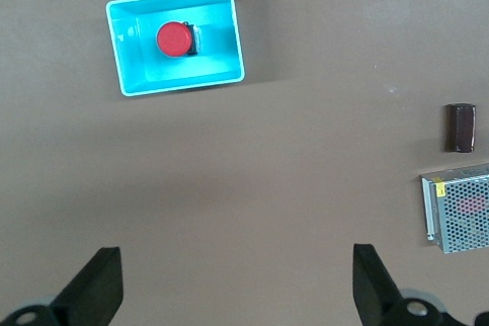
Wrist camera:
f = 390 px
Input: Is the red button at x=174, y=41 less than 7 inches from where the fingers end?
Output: No
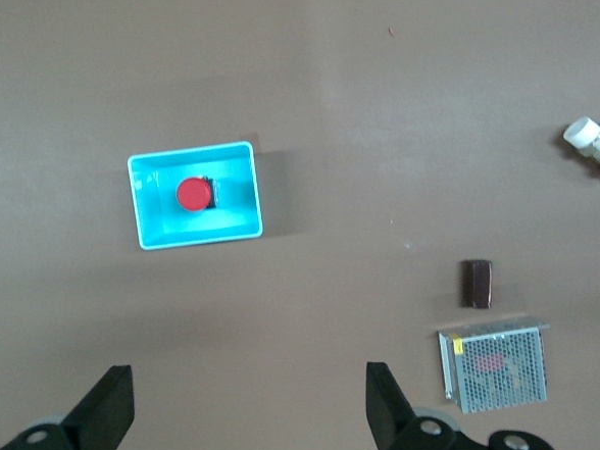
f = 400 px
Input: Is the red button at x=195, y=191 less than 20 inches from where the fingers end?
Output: Yes
